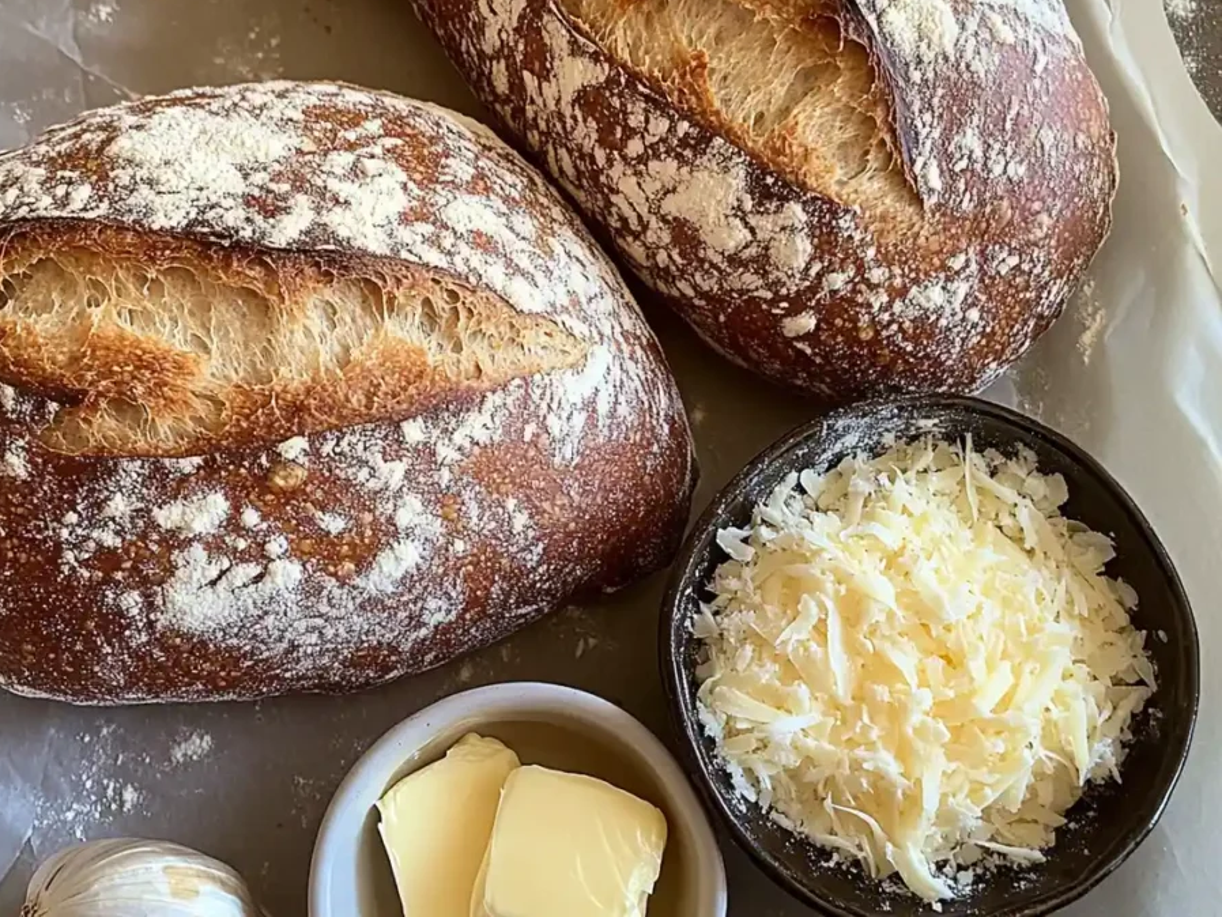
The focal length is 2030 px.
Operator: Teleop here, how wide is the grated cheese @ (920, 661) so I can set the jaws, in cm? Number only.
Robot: 11.6
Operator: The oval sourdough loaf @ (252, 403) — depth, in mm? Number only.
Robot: 525
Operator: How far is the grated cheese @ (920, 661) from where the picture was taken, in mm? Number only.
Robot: 525
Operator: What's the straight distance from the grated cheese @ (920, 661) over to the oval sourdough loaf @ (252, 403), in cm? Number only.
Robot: 18.5
